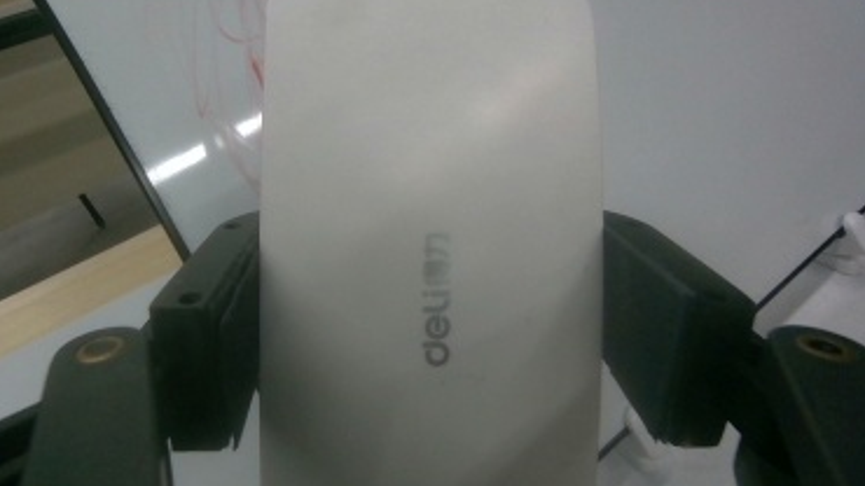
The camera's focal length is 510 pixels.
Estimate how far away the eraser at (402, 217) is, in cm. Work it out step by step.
Real size ≈ 6.1 cm
Edge pixels: (263, 217), (601, 217)
Size in pixels = 601 - 263 = 338 px
Depth = focal length * real size / size in pixels = 510 * 6.1 / 338 = 9.2 cm
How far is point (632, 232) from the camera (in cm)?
8.8
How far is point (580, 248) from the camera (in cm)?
9.2
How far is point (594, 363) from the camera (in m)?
0.091
